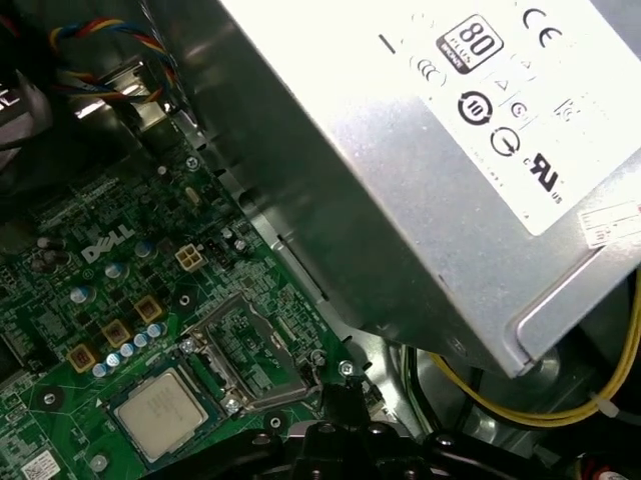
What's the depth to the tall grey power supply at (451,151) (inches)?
2.8 inches
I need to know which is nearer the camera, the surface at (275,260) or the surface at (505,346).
the surface at (505,346)
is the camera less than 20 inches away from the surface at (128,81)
yes
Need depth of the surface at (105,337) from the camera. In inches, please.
7.5 inches
